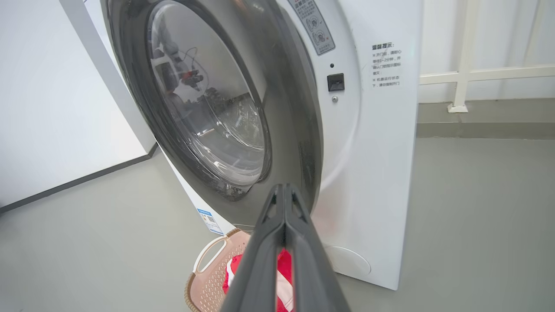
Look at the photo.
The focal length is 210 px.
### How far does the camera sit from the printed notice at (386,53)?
Somewhere near 0.239 m.

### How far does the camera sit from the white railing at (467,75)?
Somewhere near 0.929 m.

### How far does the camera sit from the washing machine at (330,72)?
Somewhere near 0.297 m.

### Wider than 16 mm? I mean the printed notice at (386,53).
Yes

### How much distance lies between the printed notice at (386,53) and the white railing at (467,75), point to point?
They're about 1.059 m apart.

